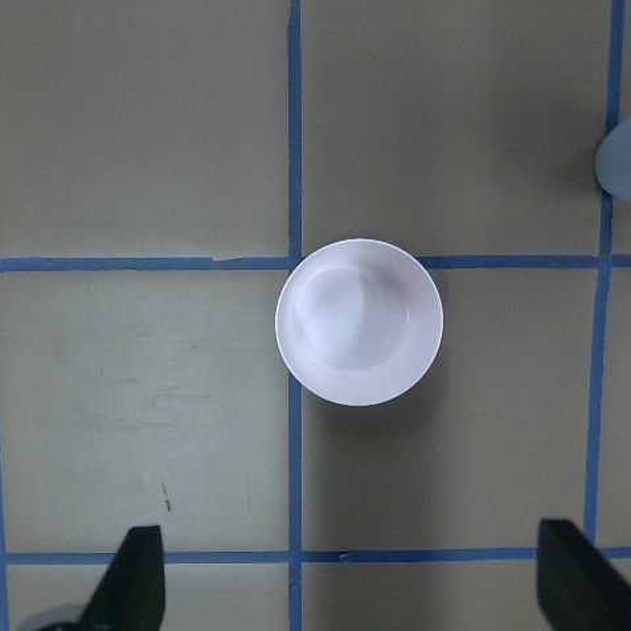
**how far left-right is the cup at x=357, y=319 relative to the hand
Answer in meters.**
Looks like 0.033 meters right.

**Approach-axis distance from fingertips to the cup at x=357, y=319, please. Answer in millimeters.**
317 millimeters from the fingertips.

